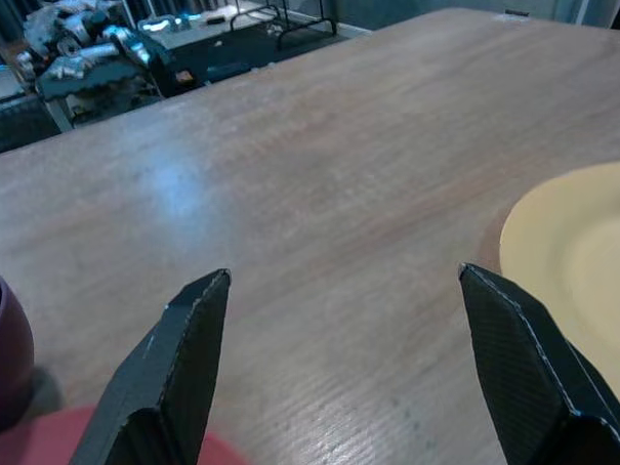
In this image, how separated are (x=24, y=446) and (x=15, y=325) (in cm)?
5.2

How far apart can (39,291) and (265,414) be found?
195 mm

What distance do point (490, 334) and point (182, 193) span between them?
311 millimetres

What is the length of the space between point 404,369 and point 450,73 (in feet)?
1.275

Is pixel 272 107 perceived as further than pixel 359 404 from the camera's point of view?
Yes

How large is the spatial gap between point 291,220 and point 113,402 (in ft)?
0.788

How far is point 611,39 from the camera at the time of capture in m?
0.478

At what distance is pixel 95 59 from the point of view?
1564mm

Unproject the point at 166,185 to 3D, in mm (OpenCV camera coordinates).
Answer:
(-129, -42, 374)

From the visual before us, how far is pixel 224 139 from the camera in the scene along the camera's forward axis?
16.93 inches

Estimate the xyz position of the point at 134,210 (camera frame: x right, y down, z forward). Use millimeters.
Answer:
(-147, -19, 350)

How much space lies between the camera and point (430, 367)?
0.199 m

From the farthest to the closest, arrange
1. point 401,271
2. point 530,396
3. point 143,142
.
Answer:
point 143,142
point 401,271
point 530,396

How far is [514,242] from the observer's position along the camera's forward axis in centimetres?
23.0

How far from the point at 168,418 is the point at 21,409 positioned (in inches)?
7.54

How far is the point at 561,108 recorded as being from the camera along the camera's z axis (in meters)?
0.374

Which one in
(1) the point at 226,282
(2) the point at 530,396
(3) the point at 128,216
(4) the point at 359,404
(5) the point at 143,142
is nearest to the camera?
(2) the point at 530,396

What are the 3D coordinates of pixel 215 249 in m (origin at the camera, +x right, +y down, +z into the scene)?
(-0.066, 0.012, 0.293)

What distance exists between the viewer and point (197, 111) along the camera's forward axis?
0.501 meters

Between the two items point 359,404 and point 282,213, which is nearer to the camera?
point 359,404

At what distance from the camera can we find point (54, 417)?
0.628 ft

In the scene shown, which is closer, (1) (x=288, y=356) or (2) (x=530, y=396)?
(2) (x=530, y=396)

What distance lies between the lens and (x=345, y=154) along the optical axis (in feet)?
1.213
